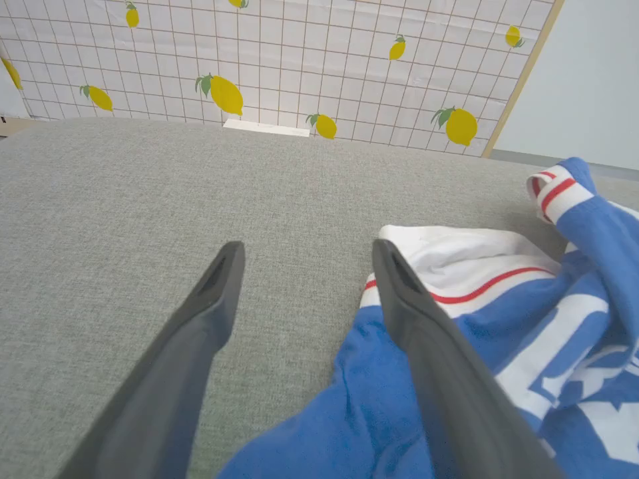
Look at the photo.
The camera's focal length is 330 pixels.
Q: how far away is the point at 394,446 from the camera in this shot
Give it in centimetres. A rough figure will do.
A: 12 centimetres.
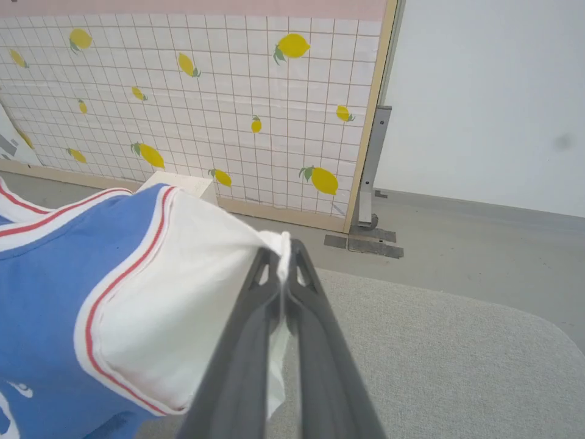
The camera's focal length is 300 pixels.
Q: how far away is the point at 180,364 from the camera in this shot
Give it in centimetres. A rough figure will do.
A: 12 centimetres.
